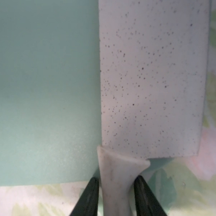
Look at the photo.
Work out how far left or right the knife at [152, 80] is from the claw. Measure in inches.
0.9 right
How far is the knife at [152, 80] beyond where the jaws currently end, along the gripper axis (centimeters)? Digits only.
2.2
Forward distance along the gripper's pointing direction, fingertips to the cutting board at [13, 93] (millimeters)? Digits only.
25
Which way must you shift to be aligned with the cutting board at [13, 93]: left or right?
left
